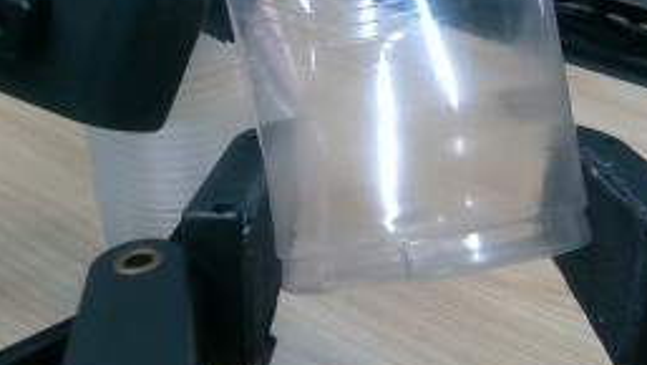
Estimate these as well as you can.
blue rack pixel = not visible
pixel of the cup = [401, 66]
